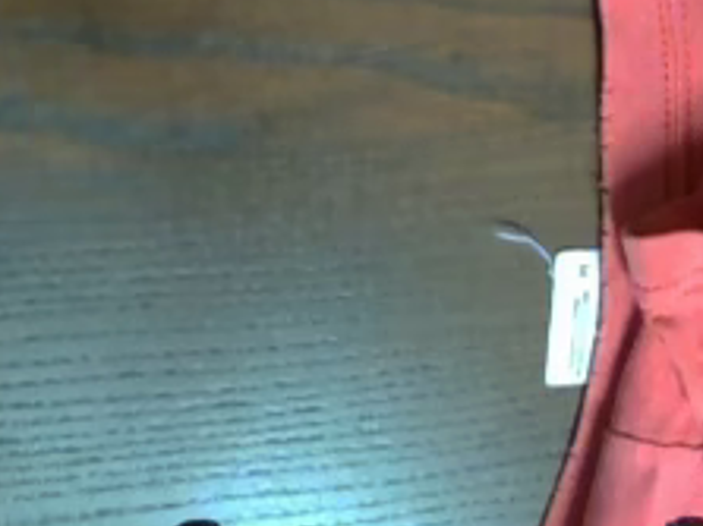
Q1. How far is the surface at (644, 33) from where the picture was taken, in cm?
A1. 22.1 centimetres.

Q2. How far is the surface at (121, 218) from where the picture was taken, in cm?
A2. It's 21.1 centimetres away.

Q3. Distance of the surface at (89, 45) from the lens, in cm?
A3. 20.2 centimetres, roughly.

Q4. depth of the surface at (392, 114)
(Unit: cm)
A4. That's 21.6 centimetres.

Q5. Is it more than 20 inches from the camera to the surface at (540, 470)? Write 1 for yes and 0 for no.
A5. 0

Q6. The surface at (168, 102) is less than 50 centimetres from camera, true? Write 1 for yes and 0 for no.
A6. 1

